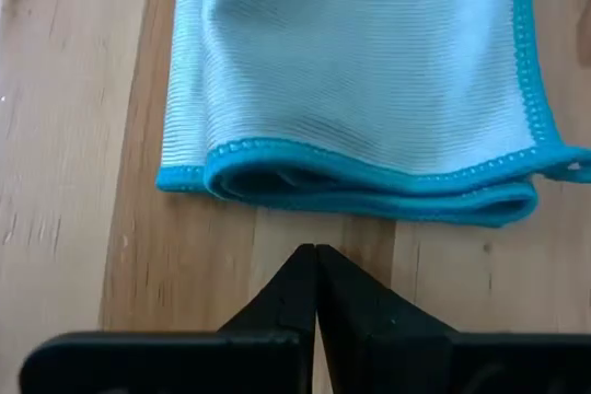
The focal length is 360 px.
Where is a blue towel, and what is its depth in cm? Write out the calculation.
Position in the image: (357, 105)
Opposite edges: (166, 113), (551, 113)
Span in pixels = 551 - 166 = 385 px
Actual span ≈ 10.0 cm
Depth = focal length * actual span / span in pixels = 360 * 10.0 / 385 = 9.4 cm
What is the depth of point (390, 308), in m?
0.066
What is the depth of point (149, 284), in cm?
9.9
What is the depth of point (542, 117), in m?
0.089
